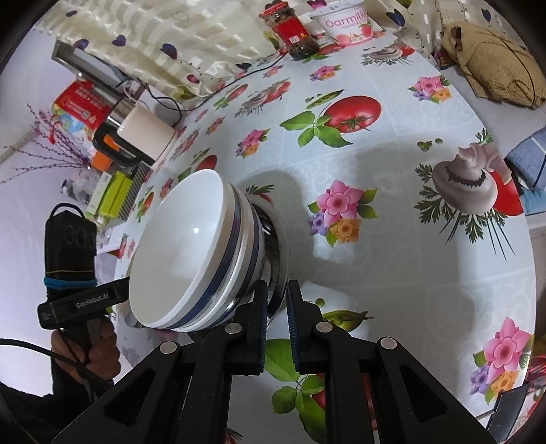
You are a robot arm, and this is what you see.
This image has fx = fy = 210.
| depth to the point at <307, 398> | 11 cm. |
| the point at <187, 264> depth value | 16 cm. |
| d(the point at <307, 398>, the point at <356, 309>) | 7 cm. |
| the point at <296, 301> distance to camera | 9 cm. |
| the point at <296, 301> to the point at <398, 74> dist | 28 cm. |
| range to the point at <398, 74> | 17 cm. |
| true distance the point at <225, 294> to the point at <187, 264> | 8 cm. |
